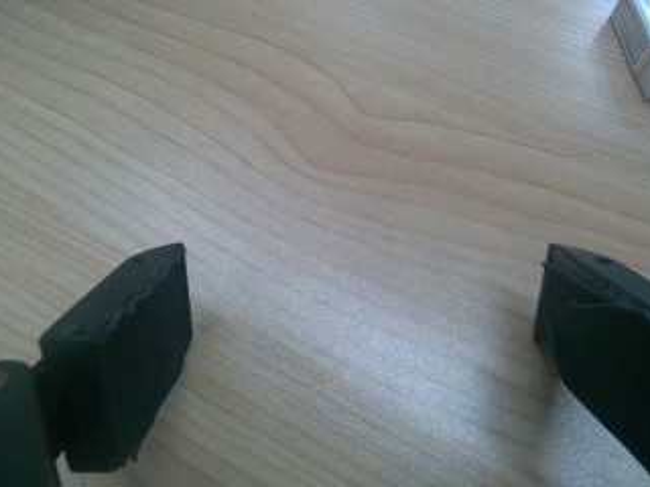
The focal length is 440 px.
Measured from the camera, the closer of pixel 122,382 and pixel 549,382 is pixel 122,382.
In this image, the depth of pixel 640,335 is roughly 0.064 m.
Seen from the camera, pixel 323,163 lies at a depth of 0.125 m.
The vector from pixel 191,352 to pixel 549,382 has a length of 0.080 m.
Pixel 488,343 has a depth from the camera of 0.100 m.
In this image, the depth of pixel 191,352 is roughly 0.100 m.
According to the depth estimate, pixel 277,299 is 0.106 m from the camera.
